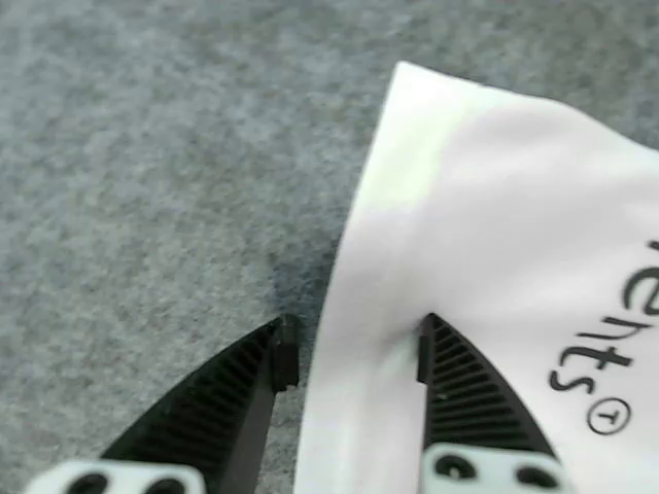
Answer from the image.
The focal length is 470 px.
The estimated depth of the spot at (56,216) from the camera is 9.6 centimetres.
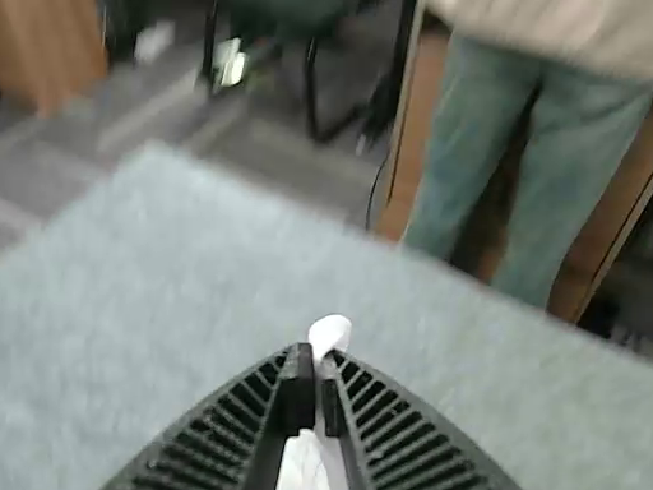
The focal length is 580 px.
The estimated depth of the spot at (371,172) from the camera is 196.8 centimetres.
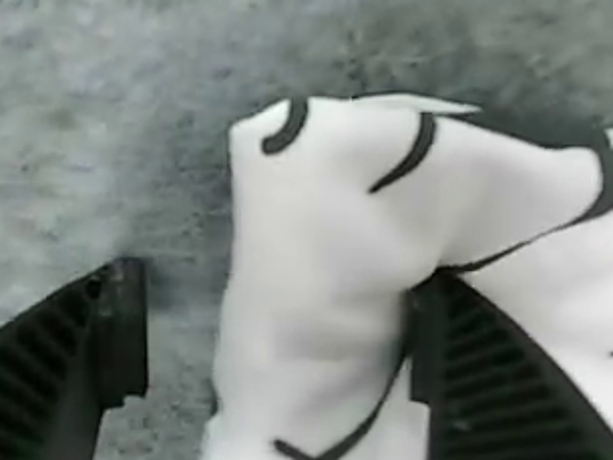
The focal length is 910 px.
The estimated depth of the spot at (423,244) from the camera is 11.1 centimetres.
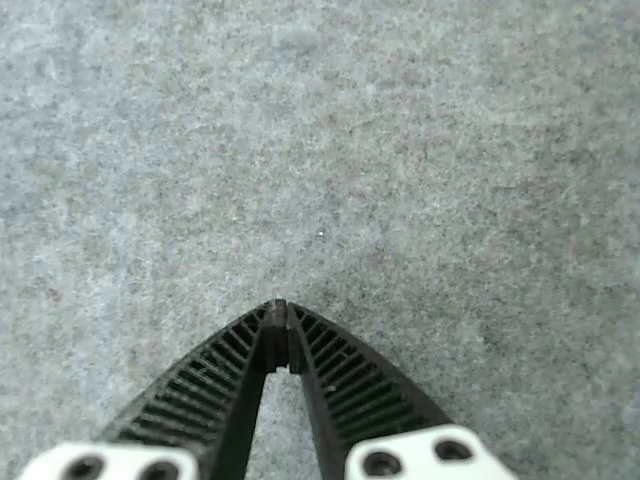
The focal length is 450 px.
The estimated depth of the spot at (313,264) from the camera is 13.5 centimetres.
